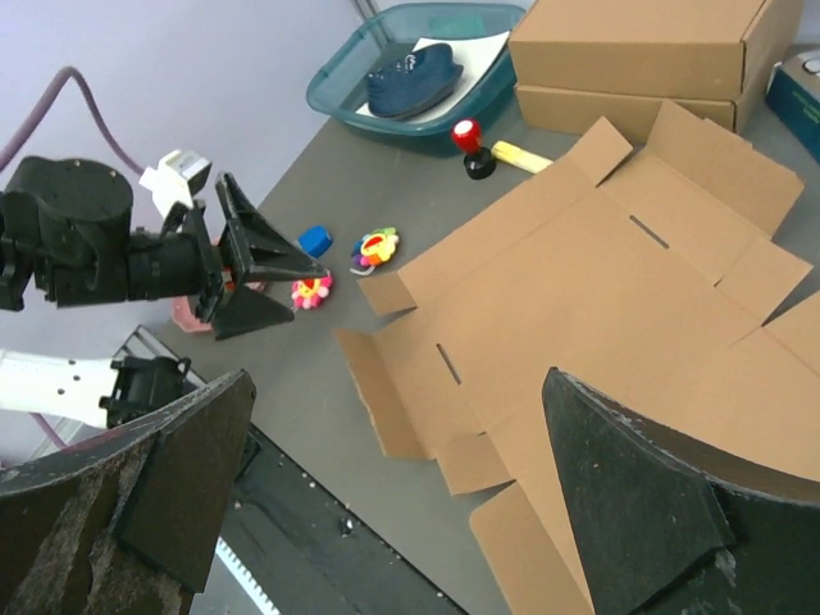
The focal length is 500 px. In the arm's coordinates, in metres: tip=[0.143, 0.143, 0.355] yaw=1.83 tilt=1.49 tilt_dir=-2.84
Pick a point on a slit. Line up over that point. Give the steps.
Slit: at (440, 346)
Going straight down, the gripper lands at: (581, 556)
Offset right in the picture ≈ -0.114 m
Offset up in the picture ≈ 0.227 m
Picture right, in the arm's axes = (cos(yaw), sin(yaw)) = (cos(1.83), sin(1.83)) = (-0.256, 0.967)
Picture up, in the arm's axes = (-sin(yaw), cos(yaw)) = (-0.967, -0.256)
Move = offset right * picture right + offset up * picture up = -0.114 * (-0.256, 0.967) + 0.227 * (-0.967, -0.256) = (-0.190, -0.168) m
New position = tip + move = (0.143, 0.143) + (-0.190, -0.168) = (-0.047, -0.025) m
Distance to move = sqrt((-0.190)^2 + (-0.168)^2) = 0.254 m
Already lined up (within 0.02 m)? 0.254 >= 0.02, so no
